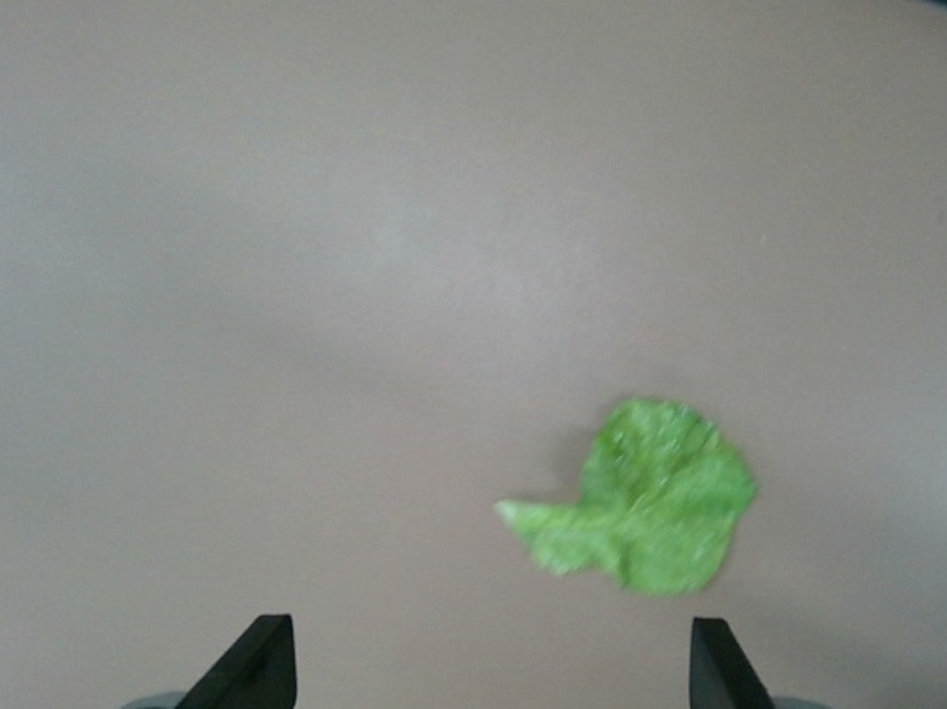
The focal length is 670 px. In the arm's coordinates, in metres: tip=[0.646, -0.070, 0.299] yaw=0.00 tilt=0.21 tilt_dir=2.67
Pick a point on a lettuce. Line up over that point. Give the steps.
Lettuce: pixel (646, 500)
Spot straight below the gripper: (602, 495)
Offset right in the picture: about 0.029 m
Offset up in the picture: about -0.003 m
Picture right, in the arm's axes = (cos(yaw), sin(yaw)) = (cos(0.00), sin(0.00)) = (1.000, 0.000)
Picture up, in the arm's axes = (-sin(yaw), cos(yaw)) = (0.000, 1.000)
Move = offset right * picture right + offset up * picture up = 0.029 * (1.000, 0.000) + (-0.003) * (0.000, 1.000) = (0.029, -0.003) m
Goal = tip + move = (0.646, -0.070) + (0.029, -0.003) = (0.675, -0.073) m
Distance to move = sqrt(0.029^2 + (-0.003)^2) = 0.029 m
Lined up already (within 0.02 m)? 0.029 >= 0.02, so no
